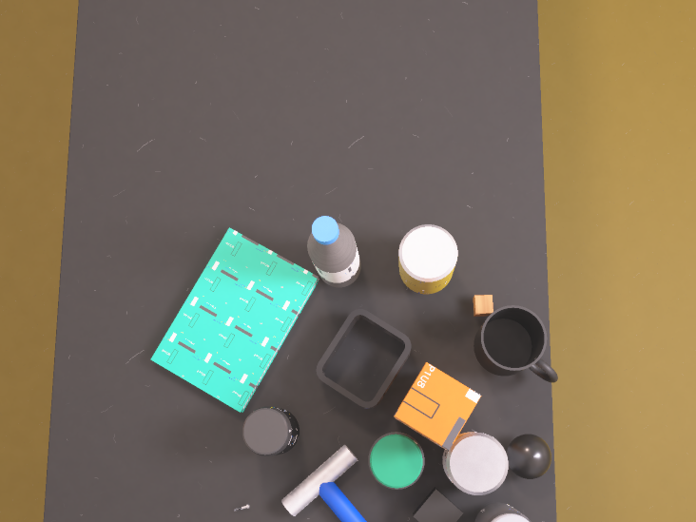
Are the camera and the tray seen at <364, 358> less than 200 cm apart? Yes or no?
yes
Range to the jar seen at <270, 431>? Tell me briefly.
107.1 cm or so.
The book seen at <235, 319> to the cube seen at <437, 513>, how far? Tell me briefly.
36.8 cm or so.
What's the depth of the cube seen at <437, 513> in this frame? Tell me briefly.
Estimated at 110.4 cm.
